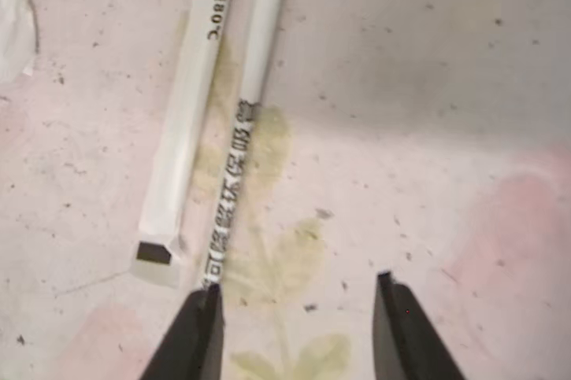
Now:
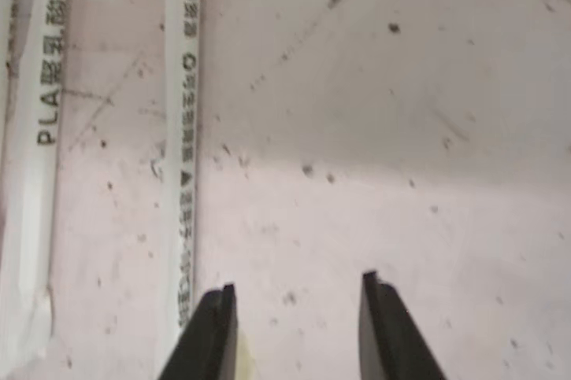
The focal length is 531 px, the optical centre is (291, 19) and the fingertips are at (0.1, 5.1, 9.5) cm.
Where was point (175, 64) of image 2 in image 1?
out of view
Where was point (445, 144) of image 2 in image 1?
out of view
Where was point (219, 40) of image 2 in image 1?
out of view
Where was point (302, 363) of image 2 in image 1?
[284, 61]
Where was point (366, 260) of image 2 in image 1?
out of view
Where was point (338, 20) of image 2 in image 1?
out of view
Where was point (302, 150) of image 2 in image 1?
out of view
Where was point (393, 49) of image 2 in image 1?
out of view
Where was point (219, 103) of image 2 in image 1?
out of view
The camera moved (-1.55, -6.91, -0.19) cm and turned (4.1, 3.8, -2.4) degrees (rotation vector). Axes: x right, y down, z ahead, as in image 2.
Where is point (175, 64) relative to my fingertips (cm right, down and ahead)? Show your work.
Match in image 1: out of view, so can't triangulate
Depth by eye: about 14.5 cm
Right of the camera = (x - centre x) * depth / focal length = (175 - 291) * 14.5 / 531 = -3.2 cm
Down from the camera = (y - centre y) * depth / focal length = (64 - 19) * 14.5 / 531 = 1.2 cm
From the fingertips = (right, down, depth) - fingertips = (-3.2, 1.2, 14.5) - (0.1, 5.1, 9.5) = (-3.3, -3.9, 5.0) cm
Would the fingertips close on that exact spot? no
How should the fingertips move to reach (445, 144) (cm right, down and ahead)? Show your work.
Match in image 1: out of view, so can't triangulate
Depth by eye: about 14.1 cm
Right of the camera: about 4.1 cm
Down from the camera: about 3.1 cm
From the fingertips = (right, down, depth) - fingertips = (4.1, 3.1, 14.1) - (0.1, 5.1, 9.5) = (4.0, -2.0, 4.6) cm
Would the fingertips close on that exact spot? no
